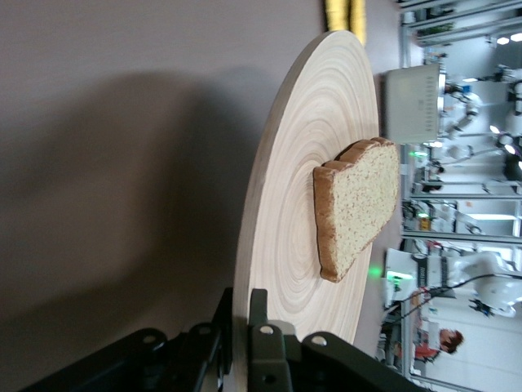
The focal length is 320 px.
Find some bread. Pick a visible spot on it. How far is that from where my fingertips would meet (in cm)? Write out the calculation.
Where the fingertips would meet: at (243, 319), depth ≈ 16.4 cm
Bread: at (356, 187), depth ≈ 28.4 cm
Ahead = object depth - fingertip depth = 28.4 - 16.4 = 12.0 cm
Right of the fingertips ≈ 9.3 cm
Down from the fingertips ≈ -7.3 cm
Total distance = sqrt(ahead^2 + right^2 + down^2) = sqrt(12.0^2 + 9.3^2 + (-7.3)^2) = 16.8 cm
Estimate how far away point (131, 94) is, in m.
0.185
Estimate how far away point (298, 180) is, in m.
0.231
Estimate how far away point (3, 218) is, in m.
0.131
